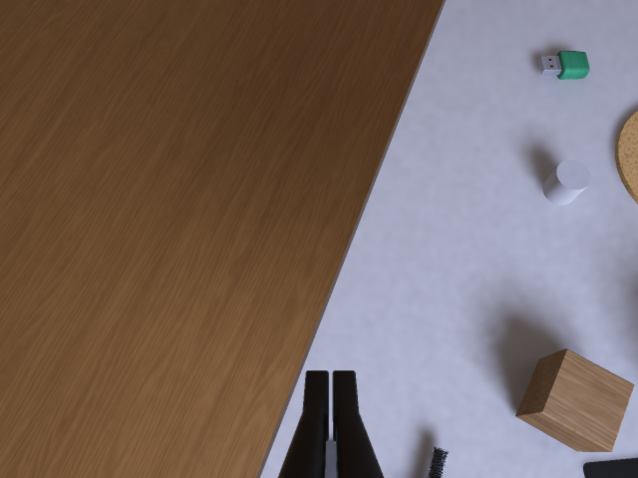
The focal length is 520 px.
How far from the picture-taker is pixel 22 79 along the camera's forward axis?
1.145m

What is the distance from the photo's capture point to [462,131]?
332 millimetres

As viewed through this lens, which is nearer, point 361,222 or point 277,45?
point 361,222

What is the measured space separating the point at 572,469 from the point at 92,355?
85.3cm

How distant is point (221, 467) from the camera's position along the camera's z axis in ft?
2.811

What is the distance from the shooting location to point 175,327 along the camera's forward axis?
0.943 meters

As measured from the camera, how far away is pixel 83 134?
3.586 feet

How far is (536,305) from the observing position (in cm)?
29.0

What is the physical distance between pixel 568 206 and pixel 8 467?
36.95 inches

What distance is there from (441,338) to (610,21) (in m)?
0.264

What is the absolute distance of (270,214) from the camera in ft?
3.371

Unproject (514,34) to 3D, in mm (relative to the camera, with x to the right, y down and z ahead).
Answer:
(136, -142, 362)

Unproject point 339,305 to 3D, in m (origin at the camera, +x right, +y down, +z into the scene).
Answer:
(0.011, 0.037, 0.289)

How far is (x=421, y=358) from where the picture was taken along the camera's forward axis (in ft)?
0.915

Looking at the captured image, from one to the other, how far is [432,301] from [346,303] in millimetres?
48

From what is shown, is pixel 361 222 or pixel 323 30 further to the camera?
pixel 323 30
